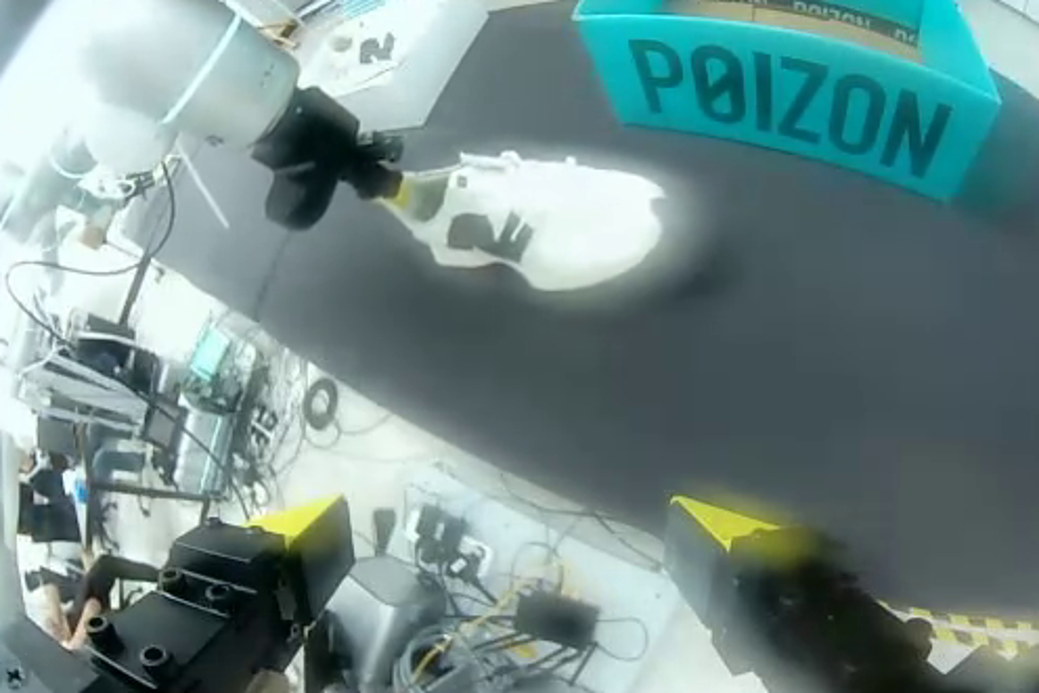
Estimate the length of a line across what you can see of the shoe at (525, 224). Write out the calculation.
Physical size: about 10.4 cm
Edges: (520, 273), (532, 162)
Size in pixels = sqrt((532 - 520)^2 + (273 - 162)^2) = 112 px
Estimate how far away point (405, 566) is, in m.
1.121
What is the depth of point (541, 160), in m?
0.497
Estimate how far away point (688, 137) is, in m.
0.421
